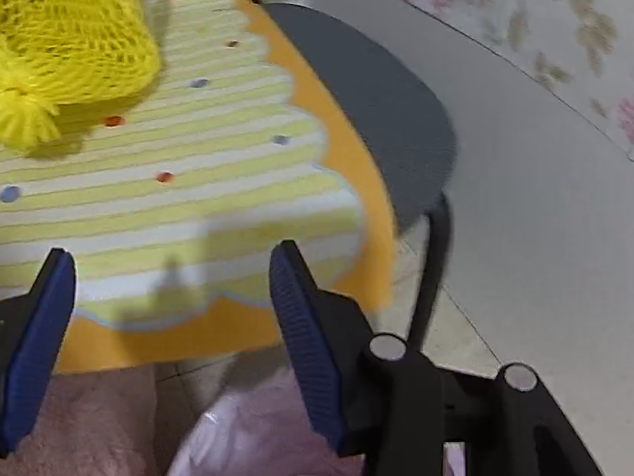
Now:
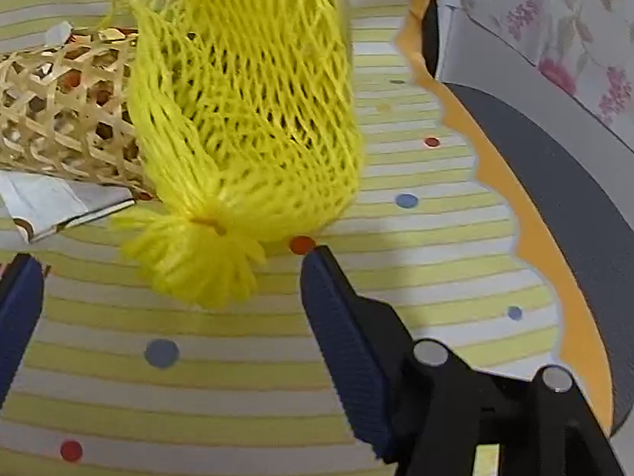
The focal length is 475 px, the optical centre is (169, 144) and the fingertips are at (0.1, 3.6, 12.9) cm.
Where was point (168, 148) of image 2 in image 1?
out of view
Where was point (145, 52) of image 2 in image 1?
out of view
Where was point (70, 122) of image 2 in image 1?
out of view
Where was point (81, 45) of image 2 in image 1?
out of view
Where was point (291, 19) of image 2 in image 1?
out of view
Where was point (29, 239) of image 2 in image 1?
out of view
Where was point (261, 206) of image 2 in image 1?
[52, 81]
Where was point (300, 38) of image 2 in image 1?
out of view
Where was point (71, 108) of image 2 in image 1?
out of view
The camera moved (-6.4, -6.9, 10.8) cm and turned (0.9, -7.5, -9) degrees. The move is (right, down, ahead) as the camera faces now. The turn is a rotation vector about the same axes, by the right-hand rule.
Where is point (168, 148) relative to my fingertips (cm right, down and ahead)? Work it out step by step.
Same point in image 1: out of view, so can't triangulate
Depth by eye ~ 18.1 cm
Right of the camera = (x - centre x) * depth / focal length = (168 - 169) * 18.1 / 475 = 0.0 cm
Down from the camera = (y - centre y) * depth / focal length = (148 - 144) * 18.1 / 475 = 0.2 cm
From the fingertips = (right, down, depth) - fingertips = (0.0, 0.2, 18.1) - (0.1, 3.6, 12.9) = (-0.1, -3.4, 5.2) cm
Between the fingers? no
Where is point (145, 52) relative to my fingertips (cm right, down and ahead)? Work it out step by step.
Same point in image 1: out of view, so can't triangulate
Depth by eye ~ 19.7 cm
Right of the camera = (x - centre x) * depth / focal length = (145 - 169) * 19.7 / 475 = -1.0 cm
Down from the camera = (y - centre y) * depth / focal length = (52 - 144) * 19.7 / 475 = -3.8 cm
From the fingertips = (right, down, depth) - fingertips = (-1.0, -3.8, 19.7) - (0.1, 3.6, 12.9) = (-1.1, -7.4, 6.8) cm
Between the fingers? no
